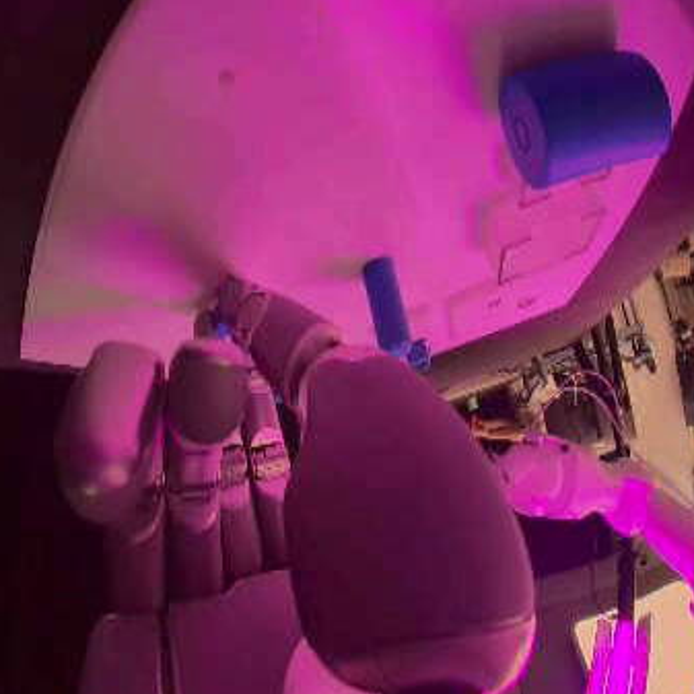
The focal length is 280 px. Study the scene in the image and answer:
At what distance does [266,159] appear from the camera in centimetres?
8.1

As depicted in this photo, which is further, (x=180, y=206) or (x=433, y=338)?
(x=433, y=338)

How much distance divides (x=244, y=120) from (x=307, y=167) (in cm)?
2.7

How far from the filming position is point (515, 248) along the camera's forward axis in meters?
0.132

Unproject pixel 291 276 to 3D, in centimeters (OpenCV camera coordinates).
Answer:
(-2.8, -2.9, 14.1)

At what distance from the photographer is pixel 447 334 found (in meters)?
0.296

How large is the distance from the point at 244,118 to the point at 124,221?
5.1 centimetres

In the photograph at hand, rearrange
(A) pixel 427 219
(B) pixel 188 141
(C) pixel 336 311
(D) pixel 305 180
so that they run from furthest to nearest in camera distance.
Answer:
(C) pixel 336 311 > (A) pixel 427 219 > (D) pixel 305 180 > (B) pixel 188 141

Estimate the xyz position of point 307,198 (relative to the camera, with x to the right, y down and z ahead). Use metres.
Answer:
(-0.014, -0.046, 0.102)

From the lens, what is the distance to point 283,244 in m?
0.118

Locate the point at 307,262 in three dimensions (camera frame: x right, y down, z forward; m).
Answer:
(-0.019, -0.034, 0.135)

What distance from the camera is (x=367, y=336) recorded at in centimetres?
23.8

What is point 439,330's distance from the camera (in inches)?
10.85

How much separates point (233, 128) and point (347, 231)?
0.065m

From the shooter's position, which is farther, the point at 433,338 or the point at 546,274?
the point at 433,338

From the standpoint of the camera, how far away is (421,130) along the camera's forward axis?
0.088 metres

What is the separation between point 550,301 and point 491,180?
24.3 centimetres

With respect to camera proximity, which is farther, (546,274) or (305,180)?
(546,274)

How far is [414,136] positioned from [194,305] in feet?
0.390

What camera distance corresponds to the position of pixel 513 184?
0.114 m

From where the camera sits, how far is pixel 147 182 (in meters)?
0.068

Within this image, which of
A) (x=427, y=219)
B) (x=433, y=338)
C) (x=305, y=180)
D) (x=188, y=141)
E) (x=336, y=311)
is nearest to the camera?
(x=188, y=141)
